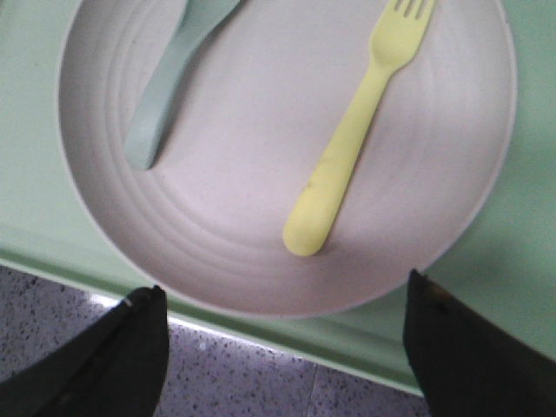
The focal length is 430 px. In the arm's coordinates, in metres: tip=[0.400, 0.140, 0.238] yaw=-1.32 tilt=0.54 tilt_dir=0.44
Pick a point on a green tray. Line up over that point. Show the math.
Green tray: pixel (499, 268)
Going straight down, the gripper lands at: (306, 297)
Gap right in the picture ≈ 0.097 m
Gap up in the picture ≈ 0.011 m
Picture right, in the arm's axes = (cos(yaw), sin(yaw)) = (cos(-1.32), sin(-1.32)) = (0.248, -0.969)
Picture up, in the arm's axes = (-sin(yaw), cos(yaw)) = (0.969, 0.248)
Move = gap right * picture right + gap up * picture up = 0.097 * (0.248, -0.969) + 0.011 * (0.969, 0.248) = (0.035, -0.091) m
Goal = tip + move = (0.400, 0.140) + (0.035, -0.091) = (0.435, 0.049) m
Length of the move = sqrt(0.035^2 + (-0.091)^2) = 0.097 m
Already lined up (within 0.02 m)? 0.097 >= 0.02, so no
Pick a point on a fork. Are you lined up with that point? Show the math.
Fork: pixel (396, 36)
Going straight down, the gripper lands at: (306, 297)
Gap right in the picture ≈ 0.053 m
Gap up in the picture ≈ 0.137 m
Picture right, in the arm's axes = (cos(yaw), sin(yaw)) = (cos(-1.32), sin(-1.32)) = (0.248, -0.969)
Picture up, in the arm's axes = (-sin(yaw), cos(yaw)) = (0.969, 0.248)
Move = gap right * picture right + gap up * picture up = 0.053 * (0.248, -0.969) + 0.137 * (0.969, 0.248) = (0.146, -0.017) m
Goal = tip + move = (0.400, 0.140) + (0.146, -0.017) = (0.546, 0.123) m
Length of the move = sqrt(0.146^2 + (-0.017)^2) = 0.147 m
Lined up (within 0.02 m)? 0.147 >= 0.02, so no
